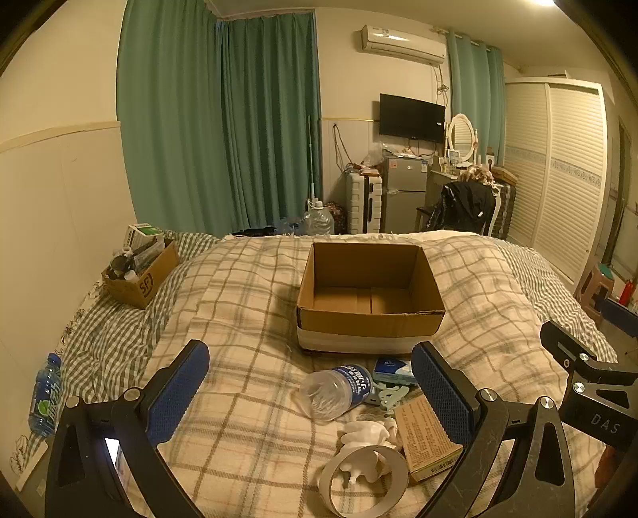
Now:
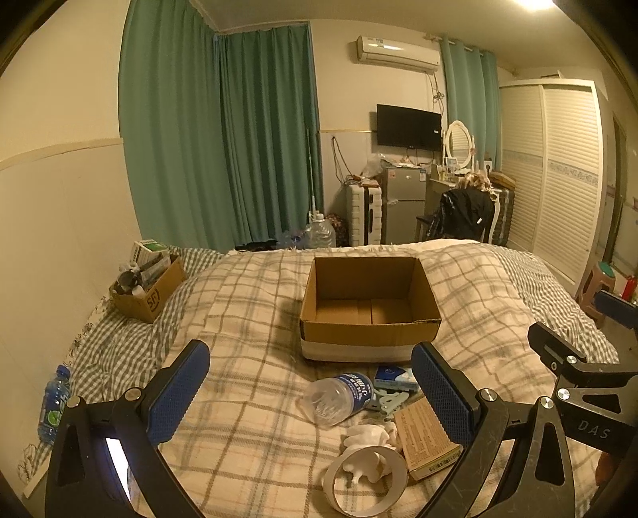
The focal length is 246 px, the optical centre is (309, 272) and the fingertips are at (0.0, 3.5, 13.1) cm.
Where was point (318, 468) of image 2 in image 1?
[313, 467]
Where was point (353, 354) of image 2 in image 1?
[351, 344]
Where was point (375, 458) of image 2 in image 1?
[374, 456]
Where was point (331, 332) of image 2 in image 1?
[329, 321]
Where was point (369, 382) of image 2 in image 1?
[368, 375]
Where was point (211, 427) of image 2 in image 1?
[201, 421]
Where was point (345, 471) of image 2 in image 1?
[342, 471]
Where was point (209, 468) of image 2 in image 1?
[198, 466]
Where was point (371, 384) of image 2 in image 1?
[370, 377]
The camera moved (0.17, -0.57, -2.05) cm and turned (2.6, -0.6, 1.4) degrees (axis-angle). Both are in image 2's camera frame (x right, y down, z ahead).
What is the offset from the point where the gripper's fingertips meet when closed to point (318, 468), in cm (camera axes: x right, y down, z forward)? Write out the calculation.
Match in image 1: (313, 467)
Lens distortion: too large to triangulate
Depth ≈ 20.0 cm
Right of the camera ≈ 0.9 cm
Down from the camera ≈ 20.9 cm
Offset = (right, down, depth) − fingertips = (0.9, 20.9, 20.0) − (0.0, 3.5, 13.1) = (0.9, 17.4, 6.9) cm
Between the fingers? no
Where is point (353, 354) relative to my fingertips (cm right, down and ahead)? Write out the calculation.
Match in image 1: (351, 344)
Lens distortion: small
With the camera's turn undone = (351, 344) rotated by (-2.6, 0.6, -1.4) degrees = (356, 355)
Parallax in x = 356 − 353 = 3 px, too small to triangulate
Depth ≈ 37.1 cm
Right of the camera ≈ 6.9 cm
Down from the camera ≈ 13.0 cm
Offset = (right, down, depth) − fingertips = (6.9, 13.0, 37.1) − (0.0, 3.5, 13.1) = (6.9, 9.5, 24.0) cm
Between the fingers? no
